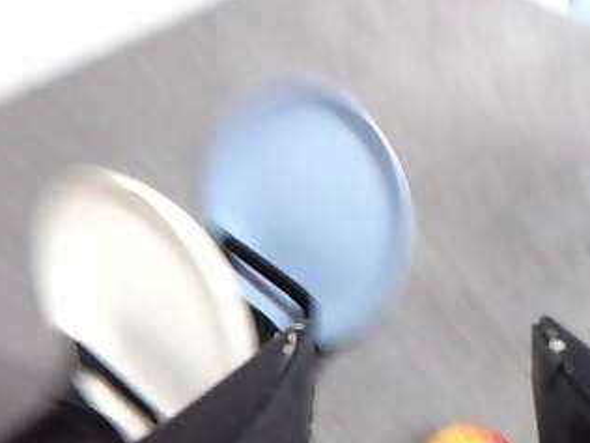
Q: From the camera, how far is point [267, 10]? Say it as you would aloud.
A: One hundred four centimetres.
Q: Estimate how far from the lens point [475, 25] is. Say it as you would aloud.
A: One hundred one centimetres.
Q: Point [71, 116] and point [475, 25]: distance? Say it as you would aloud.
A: Forty-seven centimetres.
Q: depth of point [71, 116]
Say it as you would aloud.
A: Ninety-one centimetres.
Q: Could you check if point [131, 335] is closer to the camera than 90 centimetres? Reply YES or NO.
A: YES.
